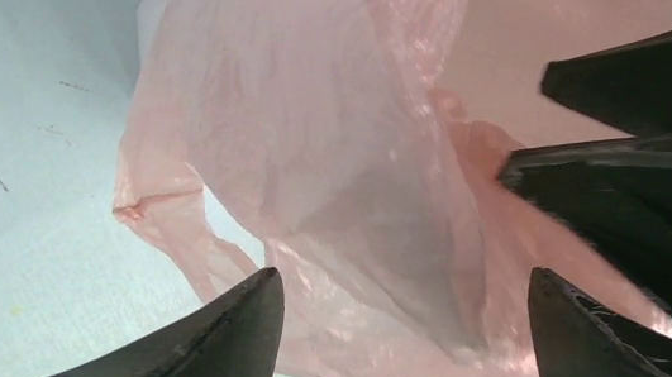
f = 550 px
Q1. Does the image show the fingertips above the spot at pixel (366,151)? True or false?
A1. False

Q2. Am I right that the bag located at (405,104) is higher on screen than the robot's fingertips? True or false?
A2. True

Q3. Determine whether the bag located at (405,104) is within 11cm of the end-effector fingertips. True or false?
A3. True

